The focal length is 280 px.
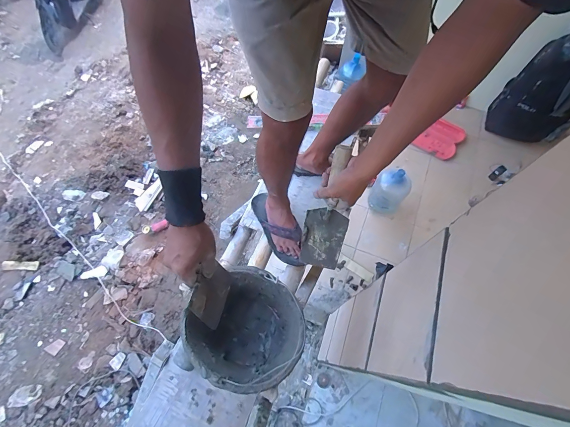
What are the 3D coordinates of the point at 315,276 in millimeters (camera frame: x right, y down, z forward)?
(109, 224, 1013)

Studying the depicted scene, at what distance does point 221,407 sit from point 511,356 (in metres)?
0.680

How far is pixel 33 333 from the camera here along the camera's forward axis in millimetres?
2041

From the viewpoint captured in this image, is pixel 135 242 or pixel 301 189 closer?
pixel 301 189

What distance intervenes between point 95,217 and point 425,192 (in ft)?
9.581

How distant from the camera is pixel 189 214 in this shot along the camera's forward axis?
443mm

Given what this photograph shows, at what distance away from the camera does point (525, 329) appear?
0.343 metres

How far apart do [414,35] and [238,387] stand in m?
0.805

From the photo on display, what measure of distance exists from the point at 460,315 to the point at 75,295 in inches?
102.27

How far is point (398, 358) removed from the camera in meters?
0.653

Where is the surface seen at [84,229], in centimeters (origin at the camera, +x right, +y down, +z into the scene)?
(-172.2, 13.4, 243.4)

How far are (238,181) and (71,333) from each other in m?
1.712

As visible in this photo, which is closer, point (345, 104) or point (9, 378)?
point (345, 104)

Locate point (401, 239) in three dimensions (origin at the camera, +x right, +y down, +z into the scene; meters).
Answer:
(0.978, 0.214, 2.375)

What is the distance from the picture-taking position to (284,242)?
917 millimetres

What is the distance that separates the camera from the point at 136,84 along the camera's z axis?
36.1 cm

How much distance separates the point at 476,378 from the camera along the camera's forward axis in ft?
1.251

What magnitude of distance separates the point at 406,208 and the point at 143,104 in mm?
2479

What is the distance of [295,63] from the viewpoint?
1.535 ft

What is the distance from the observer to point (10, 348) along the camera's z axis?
1991 millimetres

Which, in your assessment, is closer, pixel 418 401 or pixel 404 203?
pixel 418 401

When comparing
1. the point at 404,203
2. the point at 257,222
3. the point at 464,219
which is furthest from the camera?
the point at 404,203

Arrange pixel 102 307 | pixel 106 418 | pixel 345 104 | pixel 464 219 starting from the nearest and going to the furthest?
1. pixel 464 219
2. pixel 345 104
3. pixel 106 418
4. pixel 102 307
